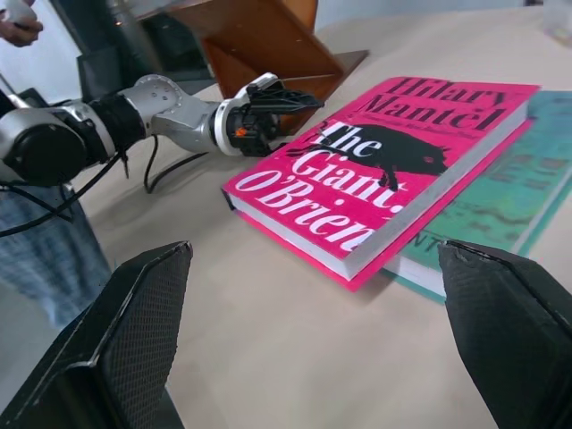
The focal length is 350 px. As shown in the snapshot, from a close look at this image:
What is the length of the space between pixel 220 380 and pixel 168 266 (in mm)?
182

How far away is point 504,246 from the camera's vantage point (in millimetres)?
209

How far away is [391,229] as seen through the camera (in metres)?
0.226

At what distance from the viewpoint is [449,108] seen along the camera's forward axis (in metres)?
0.296

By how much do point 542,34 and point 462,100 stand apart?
0.979ft

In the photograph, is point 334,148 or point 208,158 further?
point 208,158

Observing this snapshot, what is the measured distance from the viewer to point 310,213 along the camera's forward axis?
0.254 meters

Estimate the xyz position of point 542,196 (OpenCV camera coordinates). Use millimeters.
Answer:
(172, -13, 231)

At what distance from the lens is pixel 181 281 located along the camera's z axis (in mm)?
94

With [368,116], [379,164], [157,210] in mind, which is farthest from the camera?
[157,210]

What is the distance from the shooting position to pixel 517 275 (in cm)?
7.0

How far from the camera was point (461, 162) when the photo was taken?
0.810ft

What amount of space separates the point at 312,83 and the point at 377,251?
42.3 cm

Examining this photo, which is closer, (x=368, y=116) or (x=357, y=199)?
(x=357, y=199)

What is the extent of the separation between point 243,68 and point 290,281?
464 millimetres

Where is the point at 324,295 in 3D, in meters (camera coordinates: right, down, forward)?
(0.033, 0.060, 0.266)

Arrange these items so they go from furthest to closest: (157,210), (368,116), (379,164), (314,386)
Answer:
(157,210) > (368,116) > (379,164) > (314,386)

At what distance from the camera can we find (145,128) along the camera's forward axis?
1.382 feet

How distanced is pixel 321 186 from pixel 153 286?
0.691 ft

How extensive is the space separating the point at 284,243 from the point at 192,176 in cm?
24.4

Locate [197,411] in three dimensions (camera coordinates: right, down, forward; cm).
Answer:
(-5.3, 12.5, 22.6)

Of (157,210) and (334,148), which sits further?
(157,210)

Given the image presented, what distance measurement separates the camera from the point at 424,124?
0.953 ft
